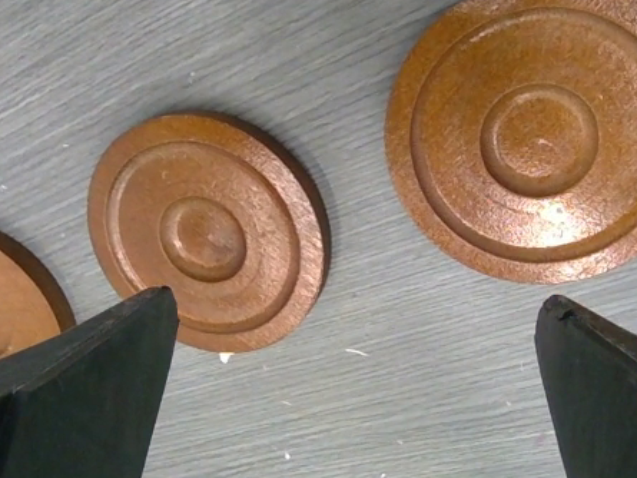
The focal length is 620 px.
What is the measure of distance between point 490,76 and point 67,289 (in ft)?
0.743

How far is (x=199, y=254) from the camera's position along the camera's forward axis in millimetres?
276

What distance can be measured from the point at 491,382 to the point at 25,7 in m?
0.251

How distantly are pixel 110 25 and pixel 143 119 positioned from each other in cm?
3.9

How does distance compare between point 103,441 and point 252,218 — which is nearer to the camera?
point 103,441

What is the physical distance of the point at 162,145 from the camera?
0.838ft

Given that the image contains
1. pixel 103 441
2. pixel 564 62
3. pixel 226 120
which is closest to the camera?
pixel 103 441

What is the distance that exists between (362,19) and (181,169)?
95 mm

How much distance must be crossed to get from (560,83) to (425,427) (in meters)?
0.165

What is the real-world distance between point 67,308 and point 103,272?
0.032 meters

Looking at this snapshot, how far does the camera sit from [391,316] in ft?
0.876

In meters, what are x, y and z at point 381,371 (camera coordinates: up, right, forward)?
(-0.060, 0.029, 0.280)

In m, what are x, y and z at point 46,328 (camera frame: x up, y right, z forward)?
(-0.044, -0.134, 0.317)

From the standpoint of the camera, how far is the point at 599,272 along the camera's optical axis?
0.220 metres

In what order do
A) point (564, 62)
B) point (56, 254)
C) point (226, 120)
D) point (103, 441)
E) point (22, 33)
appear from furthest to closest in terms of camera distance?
point (56, 254) > point (22, 33) > point (226, 120) > point (564, 62) > point (103, 441)

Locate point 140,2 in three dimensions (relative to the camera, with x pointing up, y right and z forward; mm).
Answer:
(93, -69, 245)

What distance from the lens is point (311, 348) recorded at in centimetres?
28.6

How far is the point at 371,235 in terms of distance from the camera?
0.835 ft

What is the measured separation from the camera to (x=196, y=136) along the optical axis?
248 millimetres

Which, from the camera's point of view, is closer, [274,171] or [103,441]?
[103,441]

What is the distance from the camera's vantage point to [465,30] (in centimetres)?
20.2

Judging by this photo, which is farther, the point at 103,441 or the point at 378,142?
the point at 378,142

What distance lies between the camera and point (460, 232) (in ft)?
0.761
